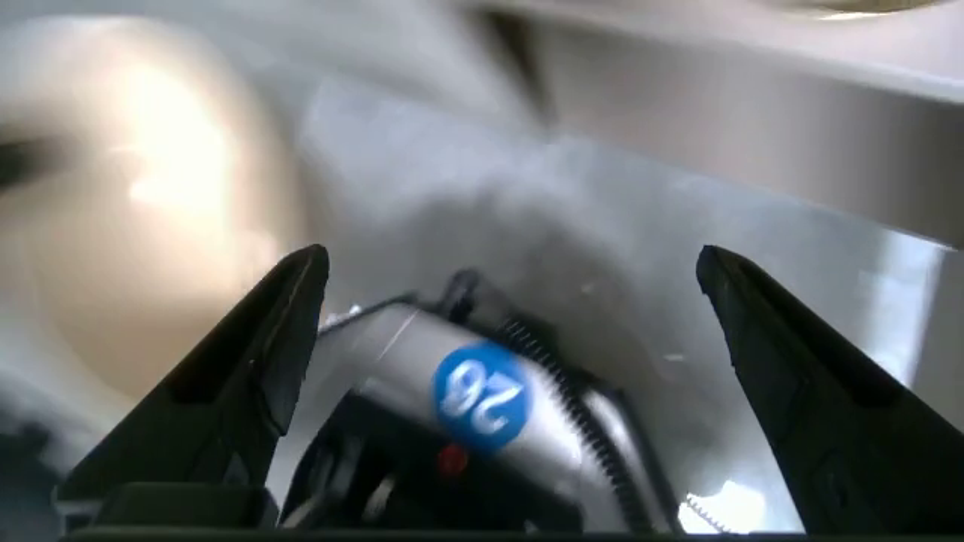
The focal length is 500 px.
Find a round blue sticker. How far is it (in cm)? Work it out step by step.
Position in the image: (484, 393)
Edges: (482, 344), (482, 450)
Size in the image = 450 - 344 = 106 px
Physical size ≈ 10.2 cm
Distance = focal length * physical size / size in the image = 500 * 10.2 / 106 = 48.1 cm
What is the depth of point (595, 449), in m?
0.43
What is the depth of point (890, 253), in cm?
56.4
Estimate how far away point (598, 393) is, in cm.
44.7
